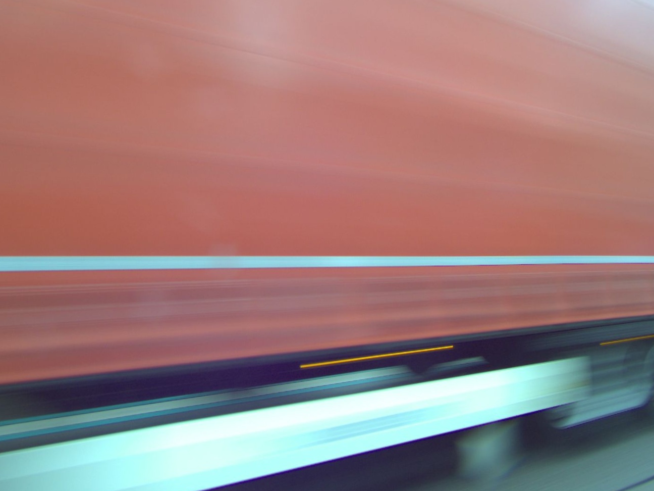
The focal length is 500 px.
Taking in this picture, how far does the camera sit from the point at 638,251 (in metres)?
4.07

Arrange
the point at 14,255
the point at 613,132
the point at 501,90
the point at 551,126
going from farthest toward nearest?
the point at 613,132, the point at 551,126, the point at 501,90, the point at 14,255

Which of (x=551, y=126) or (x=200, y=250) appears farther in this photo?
(x=551, y=126)

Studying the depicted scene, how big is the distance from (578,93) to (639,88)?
2.66 ft

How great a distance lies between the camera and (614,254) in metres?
3.87

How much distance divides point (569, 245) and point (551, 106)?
945 mm

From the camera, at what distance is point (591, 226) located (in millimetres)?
3693

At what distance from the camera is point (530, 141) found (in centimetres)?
338

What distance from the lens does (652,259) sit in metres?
4.15

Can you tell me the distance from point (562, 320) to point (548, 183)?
2.94ft

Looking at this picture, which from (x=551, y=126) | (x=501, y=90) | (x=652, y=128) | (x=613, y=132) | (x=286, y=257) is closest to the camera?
(x=286, y=257)

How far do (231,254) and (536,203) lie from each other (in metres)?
2.23

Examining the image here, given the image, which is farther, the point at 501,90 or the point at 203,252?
the point at 501,90

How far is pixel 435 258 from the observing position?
2.87m

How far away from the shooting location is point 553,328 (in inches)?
146

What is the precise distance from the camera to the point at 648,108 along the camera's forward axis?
424 centimetres

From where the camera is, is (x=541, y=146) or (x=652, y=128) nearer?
(x=541, y=146)

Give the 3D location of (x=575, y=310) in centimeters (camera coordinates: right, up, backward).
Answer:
(172, -43, -358)

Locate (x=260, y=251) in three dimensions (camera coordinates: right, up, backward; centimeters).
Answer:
(-30, -3, -222)

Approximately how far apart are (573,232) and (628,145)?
993 millimetres

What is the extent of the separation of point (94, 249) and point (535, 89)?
296 cm

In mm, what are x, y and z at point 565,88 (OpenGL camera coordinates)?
(1686, 1071, -3615)

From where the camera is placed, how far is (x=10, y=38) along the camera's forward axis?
1.74 metres
